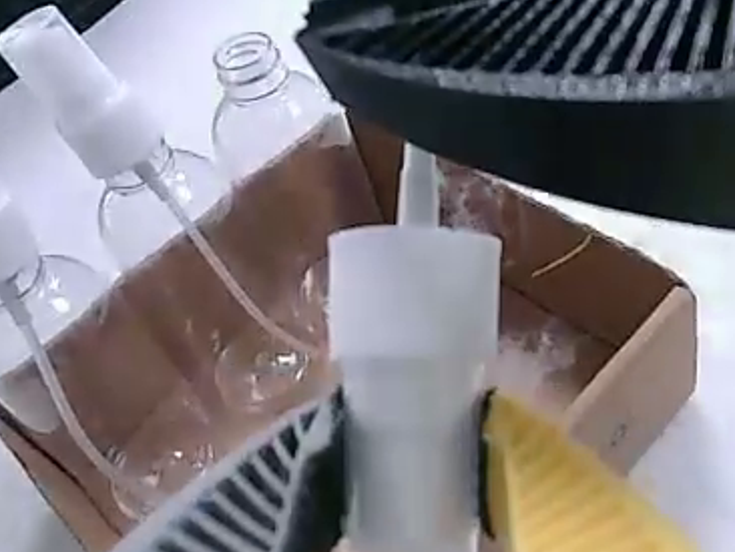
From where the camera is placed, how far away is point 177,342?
0.29m

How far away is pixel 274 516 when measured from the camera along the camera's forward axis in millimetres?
100

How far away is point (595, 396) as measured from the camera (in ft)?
0.78

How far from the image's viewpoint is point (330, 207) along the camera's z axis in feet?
1.07

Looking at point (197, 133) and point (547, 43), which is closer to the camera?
point (547, 43)

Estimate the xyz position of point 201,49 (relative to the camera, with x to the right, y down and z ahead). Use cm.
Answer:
(-8.9, -12.2, 49.0)

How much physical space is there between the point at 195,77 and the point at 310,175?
0.20 meters

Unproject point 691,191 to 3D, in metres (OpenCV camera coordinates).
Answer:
(0.033, -0.009, 0.091)

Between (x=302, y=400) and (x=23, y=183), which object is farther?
(x=23, y=183)

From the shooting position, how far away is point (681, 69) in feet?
0.28

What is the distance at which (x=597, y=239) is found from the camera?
10.65 inches

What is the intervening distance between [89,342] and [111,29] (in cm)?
32.1

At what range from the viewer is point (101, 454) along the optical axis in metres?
0.28

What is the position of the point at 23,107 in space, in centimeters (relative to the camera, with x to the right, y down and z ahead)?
(-18.4, -9.1, 49.9)

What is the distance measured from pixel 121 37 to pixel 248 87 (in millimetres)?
291

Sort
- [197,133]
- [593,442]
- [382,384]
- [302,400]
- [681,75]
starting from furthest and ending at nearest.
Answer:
[197,133]
[302,400]
[593,442]
[382,384]
[681,75]

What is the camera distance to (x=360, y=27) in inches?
4.53

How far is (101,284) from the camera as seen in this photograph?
0.856 feet

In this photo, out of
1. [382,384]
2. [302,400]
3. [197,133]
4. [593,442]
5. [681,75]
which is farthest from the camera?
[197,133]

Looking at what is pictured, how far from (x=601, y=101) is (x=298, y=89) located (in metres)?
0.20

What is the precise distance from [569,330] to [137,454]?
149 millimetres

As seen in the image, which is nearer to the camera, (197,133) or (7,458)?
(7,458)

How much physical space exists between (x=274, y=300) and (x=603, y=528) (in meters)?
0.25
